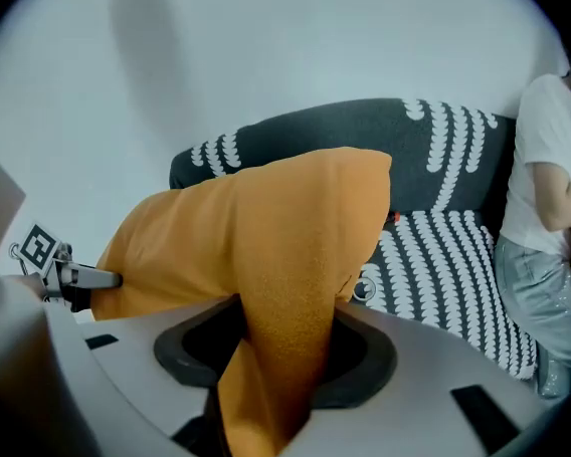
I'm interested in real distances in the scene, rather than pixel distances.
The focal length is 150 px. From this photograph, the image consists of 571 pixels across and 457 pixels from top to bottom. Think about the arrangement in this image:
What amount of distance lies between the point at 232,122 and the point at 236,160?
11.2 cm

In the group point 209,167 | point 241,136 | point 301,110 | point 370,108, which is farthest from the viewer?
point 209,167

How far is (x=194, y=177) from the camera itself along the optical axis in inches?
17.62

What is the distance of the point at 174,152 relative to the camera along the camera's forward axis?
441 millimetres

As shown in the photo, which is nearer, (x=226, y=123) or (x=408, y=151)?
(x=408, y=151)

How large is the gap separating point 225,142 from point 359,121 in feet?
1.133

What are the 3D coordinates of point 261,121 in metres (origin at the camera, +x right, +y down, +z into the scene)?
(-0.058, -0.281, 0.340)

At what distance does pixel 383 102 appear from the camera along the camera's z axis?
0.248 meters

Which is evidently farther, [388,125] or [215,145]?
[215,145]

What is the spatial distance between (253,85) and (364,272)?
1.727 ft

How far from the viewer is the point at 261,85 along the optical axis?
269 millimetres

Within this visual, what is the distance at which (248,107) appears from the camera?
1.041ft

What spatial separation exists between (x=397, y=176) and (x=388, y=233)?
162 millimetres

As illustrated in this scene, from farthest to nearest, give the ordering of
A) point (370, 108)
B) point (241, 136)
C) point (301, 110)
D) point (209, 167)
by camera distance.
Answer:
point (209, 167) → point (241, 136) → point (301, 110) → point (370, 108)

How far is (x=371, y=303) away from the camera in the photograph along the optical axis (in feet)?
1.012

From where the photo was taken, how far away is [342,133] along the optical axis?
300 millimetres

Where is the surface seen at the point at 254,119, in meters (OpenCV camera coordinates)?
(-0.078, -0.292, 0.343)

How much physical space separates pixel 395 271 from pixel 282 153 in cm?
40.9

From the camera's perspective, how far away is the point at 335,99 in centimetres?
28.1

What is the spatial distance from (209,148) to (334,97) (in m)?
0.366

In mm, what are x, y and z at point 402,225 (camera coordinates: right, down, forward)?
(352, -6, 400)

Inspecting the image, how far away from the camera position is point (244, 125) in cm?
35.9
